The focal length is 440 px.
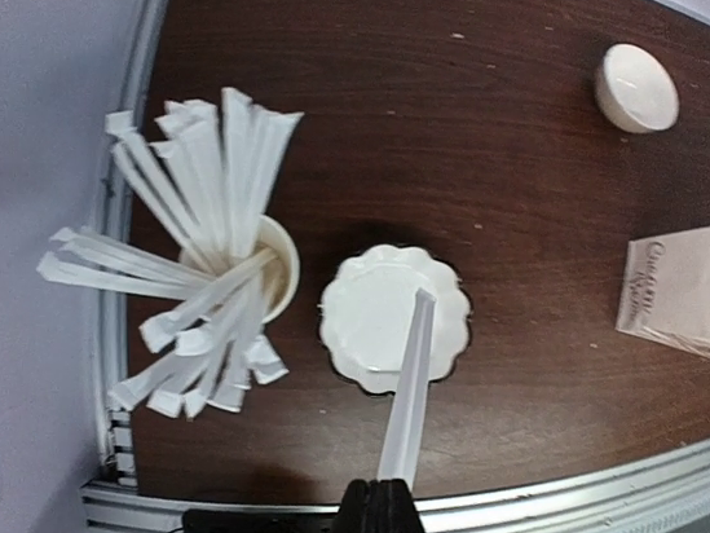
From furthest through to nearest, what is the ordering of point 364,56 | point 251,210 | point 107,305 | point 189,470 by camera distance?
point 364,56 > point 107,305 > point 189,470 > point 251,210

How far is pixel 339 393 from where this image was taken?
1.353 feet

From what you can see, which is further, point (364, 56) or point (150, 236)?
point (364, 56)

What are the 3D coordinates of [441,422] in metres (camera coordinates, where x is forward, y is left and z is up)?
(0.418, -0.087, -0.158)

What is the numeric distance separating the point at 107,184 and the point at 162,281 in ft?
0.78

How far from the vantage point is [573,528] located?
0.41m

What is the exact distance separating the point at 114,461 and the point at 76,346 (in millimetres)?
138

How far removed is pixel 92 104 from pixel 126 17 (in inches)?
5.43

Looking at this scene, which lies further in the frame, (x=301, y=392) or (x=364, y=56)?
(x=364, y=56)

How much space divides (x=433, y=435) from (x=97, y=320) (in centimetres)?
38.3

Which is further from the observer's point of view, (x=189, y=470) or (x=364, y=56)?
(x=364, y=56)

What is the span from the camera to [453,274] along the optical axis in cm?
38.8

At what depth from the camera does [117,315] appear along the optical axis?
41.3cm

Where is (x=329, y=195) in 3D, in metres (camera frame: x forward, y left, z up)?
(0.432, 0.026, 0.070)

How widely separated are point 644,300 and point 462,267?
21.3 centimetres

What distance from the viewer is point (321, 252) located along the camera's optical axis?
0.42 meters

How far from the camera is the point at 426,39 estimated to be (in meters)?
0.46

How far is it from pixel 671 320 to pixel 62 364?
61.8 centimetres

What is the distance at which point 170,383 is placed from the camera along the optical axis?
20.1 centimetres

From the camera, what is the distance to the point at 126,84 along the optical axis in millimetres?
435

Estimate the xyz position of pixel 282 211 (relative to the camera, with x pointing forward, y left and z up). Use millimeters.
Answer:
(426, 72, 54)

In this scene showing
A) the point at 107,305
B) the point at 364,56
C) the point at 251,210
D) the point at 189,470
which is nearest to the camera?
the point at 251,210

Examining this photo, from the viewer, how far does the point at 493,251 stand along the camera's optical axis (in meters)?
0.44
